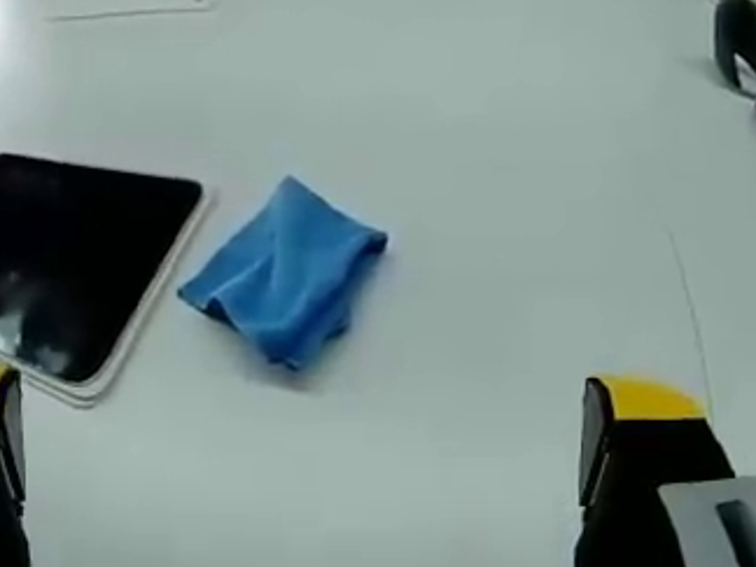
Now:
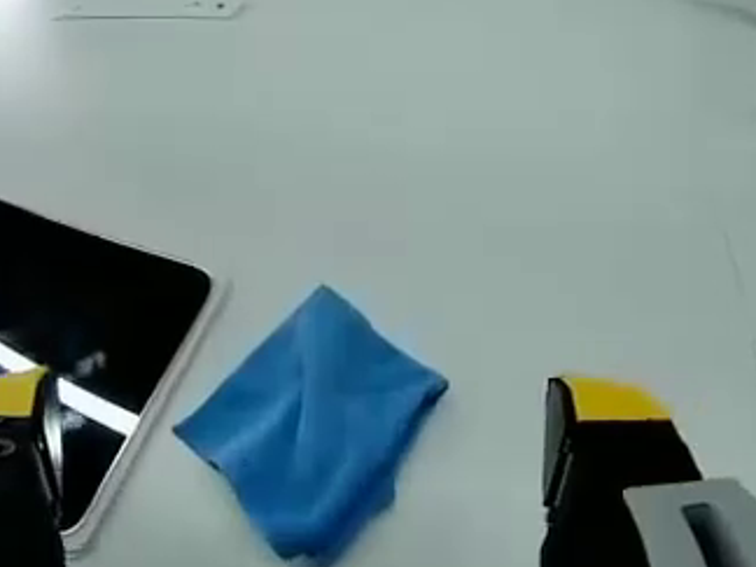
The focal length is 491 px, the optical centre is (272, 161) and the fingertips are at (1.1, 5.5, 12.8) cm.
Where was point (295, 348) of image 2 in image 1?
[269, 222]
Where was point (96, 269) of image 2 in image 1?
[103, 194]
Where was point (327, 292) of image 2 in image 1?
[292, 181]
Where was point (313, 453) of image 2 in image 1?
[283, 282]
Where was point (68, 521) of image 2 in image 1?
[88, 373]
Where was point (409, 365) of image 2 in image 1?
[354, 225]
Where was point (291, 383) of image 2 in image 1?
[267, 245]
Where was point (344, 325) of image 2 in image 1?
[304, 203]
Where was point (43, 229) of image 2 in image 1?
[57, 171]
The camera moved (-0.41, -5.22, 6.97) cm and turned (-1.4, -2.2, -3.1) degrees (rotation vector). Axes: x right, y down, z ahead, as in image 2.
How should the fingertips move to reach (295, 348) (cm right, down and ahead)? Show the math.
Match in image 1: (269, 222)
Lens distortion: small
With the camera's turn undone = (269, 222) rotated by (1.4, 2.2, 3.1) degrees = (285, 210)
Shift in y = 210 - 348 = -138 px
Pixels from centre = 210 - 161 = 49 px
Depth = (focal length * move down - pixels from centre * move ahead) / shift = (491 * (-5.22) - 49 * 6.97) / (-138) = (-2563.02 - 341.53) / (-138) = -2904.55 / (-138) = 21.0 cm
Right of the camera: about 1.0 cm
Down from the camera: about 8.5 cm
From the fingertips = (right, down, depth) - fingertips = (1.0, 8.5, 21.0) - (1.1, 5.5, 12.8) = (-0.1, 3.0, 8.2) cm
Would closing now pinch that exact spot? no
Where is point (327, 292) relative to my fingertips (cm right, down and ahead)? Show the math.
Match in image 1: (292, 181)
Lens distortion: small
With the camera's turn undone = (292, 181) rotated by (1.4, 2.2, 3.1) degrees = (310, 171)
Shift in y = 171 - 292 = -121 px
Pixels from centre = 171 - 161 = 10 px
Depth = (focal length * move down - pixels from centre * move ahead) / shift = (491 * (-5.22) - 10 * 6.97) / (-121) = (-2563.02 - 69.7) / (-121) = -2632.72 / (-121) = 21.8 cm
Right of the camera: about 2.5 cm
Down from the camera: about 6.0 cm
From the fingertips = (right, down, depth) - fingertips = (2.5, 6.0, 21.8) - (1.1, 5.5, 12.8) = (1.4, 0.5, 9.0) cm
Would closing now pinch that exact spot? no
